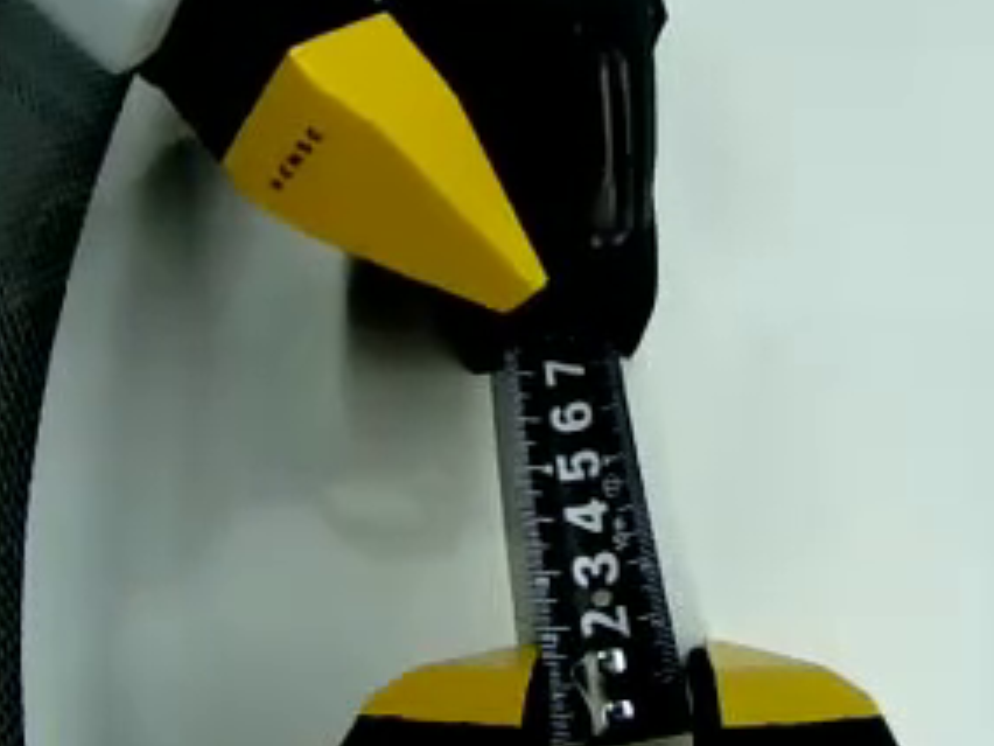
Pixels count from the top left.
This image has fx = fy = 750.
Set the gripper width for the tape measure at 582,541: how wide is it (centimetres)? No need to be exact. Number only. 2
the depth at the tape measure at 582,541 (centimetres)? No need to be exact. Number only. 12
